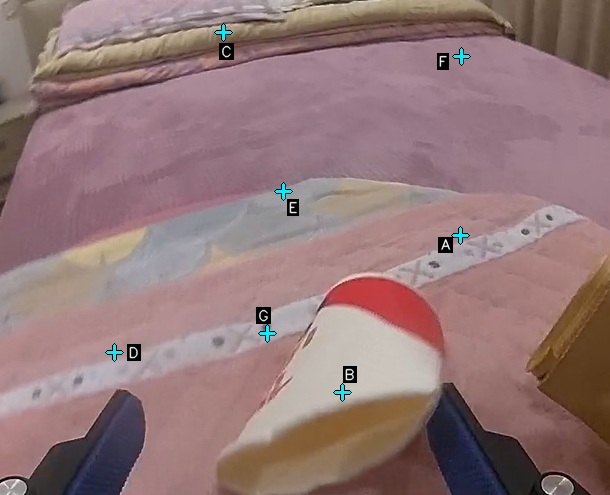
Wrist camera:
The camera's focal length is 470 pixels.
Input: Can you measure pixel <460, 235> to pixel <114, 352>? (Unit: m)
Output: 0.197
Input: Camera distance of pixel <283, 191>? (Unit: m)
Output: 0.315
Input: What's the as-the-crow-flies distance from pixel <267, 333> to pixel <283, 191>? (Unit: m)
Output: 0.126
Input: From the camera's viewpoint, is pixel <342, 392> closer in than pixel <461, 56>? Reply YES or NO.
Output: YES
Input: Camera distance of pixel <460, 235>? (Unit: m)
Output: 0.257
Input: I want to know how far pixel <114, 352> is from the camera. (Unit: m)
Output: 0.209
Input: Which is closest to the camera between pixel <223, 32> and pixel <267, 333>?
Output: pixel <267, 333>
